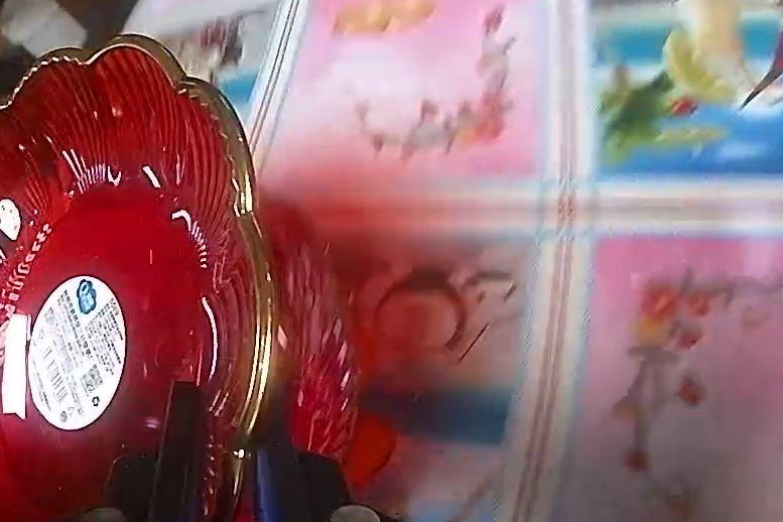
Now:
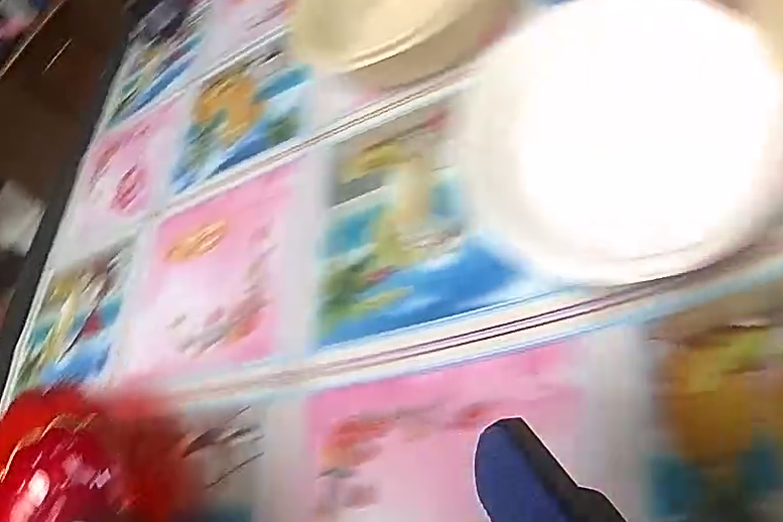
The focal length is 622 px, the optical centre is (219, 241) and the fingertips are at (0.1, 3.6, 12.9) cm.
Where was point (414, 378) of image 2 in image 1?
[746, 244]
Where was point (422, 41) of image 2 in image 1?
out of view
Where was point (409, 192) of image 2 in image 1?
[706, 20]
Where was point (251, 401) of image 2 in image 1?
[506, 231]
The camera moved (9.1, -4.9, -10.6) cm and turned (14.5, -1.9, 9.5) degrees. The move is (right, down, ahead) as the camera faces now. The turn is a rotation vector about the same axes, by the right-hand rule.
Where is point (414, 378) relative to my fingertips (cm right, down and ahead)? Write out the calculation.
In image 1: (746, 244)
Lens distortion: too large to triangulate
Depth by eye ≈ 24.1 cm
Right of the camera ≈ 8.0 cm
Down from the camera ≈ 5.6 cm
From the fingertips = (right, down, depth) − fingertips = (8.0, 5.6, 24.1) − (0.1, 3.6, 12.9) = (7.9, 2.0, 11.2) cm
Between the fingers? no
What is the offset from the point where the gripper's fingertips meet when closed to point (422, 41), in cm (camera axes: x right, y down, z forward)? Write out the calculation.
In image 1: out of view, so can't triangulate
Depth by eye ≈ 28.3 cm
Right of the camera ≈ 10.0 cm
Down from the camera ≈ -9.8 cm
From the fingertips = (right, down, depth) − fingertips = (10.0, -9.8, 28.3) − (0.1, 3.6, 12.9) = (9.9, -13.4, 15.4) cm
Between the fingers? no
